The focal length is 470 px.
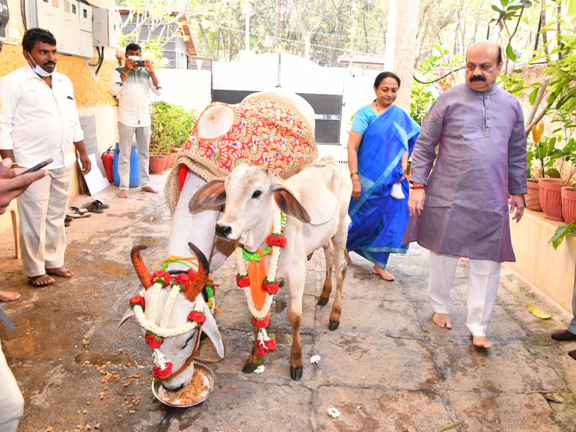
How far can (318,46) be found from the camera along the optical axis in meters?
32.0

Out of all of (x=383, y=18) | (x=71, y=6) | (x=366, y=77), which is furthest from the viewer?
(x=383, y=18)

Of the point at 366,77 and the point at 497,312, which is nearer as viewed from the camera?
the point at 497,312

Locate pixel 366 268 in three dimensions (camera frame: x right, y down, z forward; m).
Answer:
(0.81, 0.55, 4.89)

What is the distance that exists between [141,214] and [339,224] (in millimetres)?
3559

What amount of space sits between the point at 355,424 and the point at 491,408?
824mm

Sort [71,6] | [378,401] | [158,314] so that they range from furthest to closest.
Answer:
[71,6]
[378,401]
[158,314]

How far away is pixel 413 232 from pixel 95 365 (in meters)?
2.39

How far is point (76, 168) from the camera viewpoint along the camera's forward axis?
7170 mm

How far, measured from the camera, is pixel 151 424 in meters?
2.51

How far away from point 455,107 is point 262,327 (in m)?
1.96

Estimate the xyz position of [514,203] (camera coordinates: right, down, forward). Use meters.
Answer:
(1.64, -0.09, 3.41)

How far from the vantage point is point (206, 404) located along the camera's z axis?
2685 millimetres

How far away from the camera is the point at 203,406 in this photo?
266 centimetres

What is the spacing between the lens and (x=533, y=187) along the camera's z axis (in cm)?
447

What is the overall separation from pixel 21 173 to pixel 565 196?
3.80 metres

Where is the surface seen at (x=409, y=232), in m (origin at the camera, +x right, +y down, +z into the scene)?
(0.93, 0.12, 3.60)

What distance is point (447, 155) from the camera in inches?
129

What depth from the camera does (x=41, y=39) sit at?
147 inches

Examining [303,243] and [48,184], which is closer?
[303,243]

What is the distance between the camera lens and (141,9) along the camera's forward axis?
14.8 meters

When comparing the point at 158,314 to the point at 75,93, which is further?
the point at 75,93

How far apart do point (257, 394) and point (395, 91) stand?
2.76 metres
